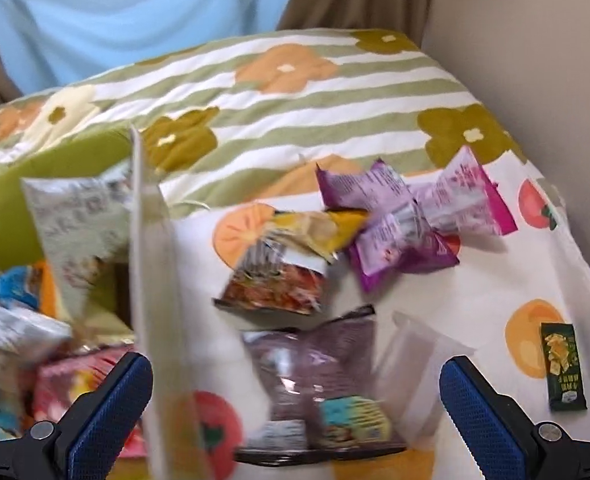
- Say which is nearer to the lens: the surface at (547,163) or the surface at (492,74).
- the surface at (547,163)
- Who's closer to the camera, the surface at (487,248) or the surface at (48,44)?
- the surface at (487,248)
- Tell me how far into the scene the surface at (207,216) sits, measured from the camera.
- 414 mm
